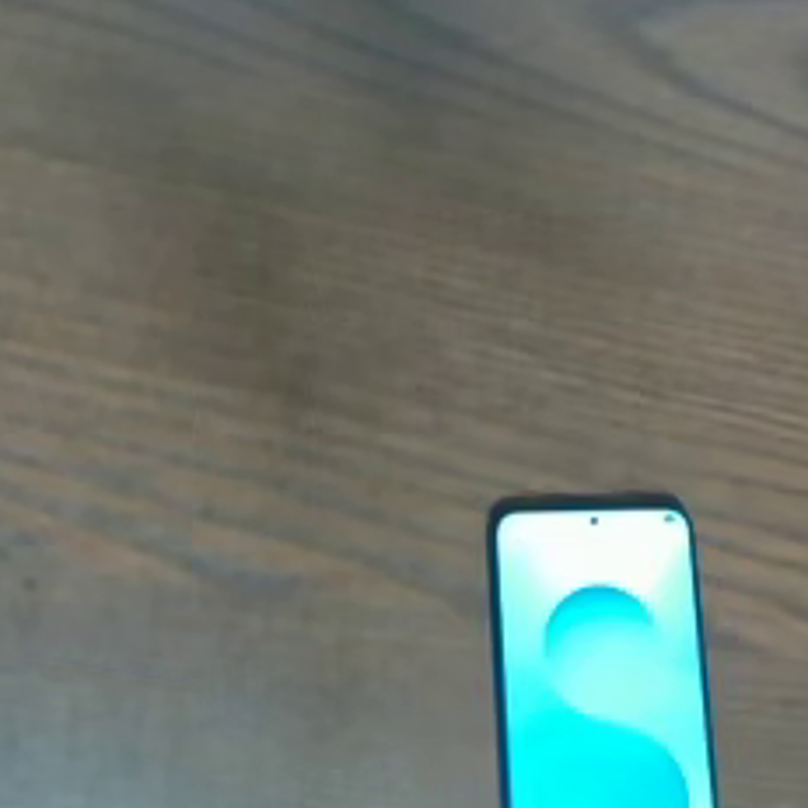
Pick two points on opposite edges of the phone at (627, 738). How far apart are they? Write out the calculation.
True size ≈ 7.4 cm
Edge pixels: (498, 745), (707, 734)
Size in the image = √((707 − 498)² + (745 − 734)²) = 209 px
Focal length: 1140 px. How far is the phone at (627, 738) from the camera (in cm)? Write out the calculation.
Distance from the camera = focal length × true size ÷ size in the image = 1140 × 7.4 ÷ 209 = 40.4 cm
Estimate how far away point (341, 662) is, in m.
0.383
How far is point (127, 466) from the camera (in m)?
0.383
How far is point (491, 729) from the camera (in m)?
0.388
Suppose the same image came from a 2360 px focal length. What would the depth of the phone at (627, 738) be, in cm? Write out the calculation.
Distance from the camera = focal length × true size ÷ size in the image = 2360 × 7.4 ÷ 209 = 83.6 cm
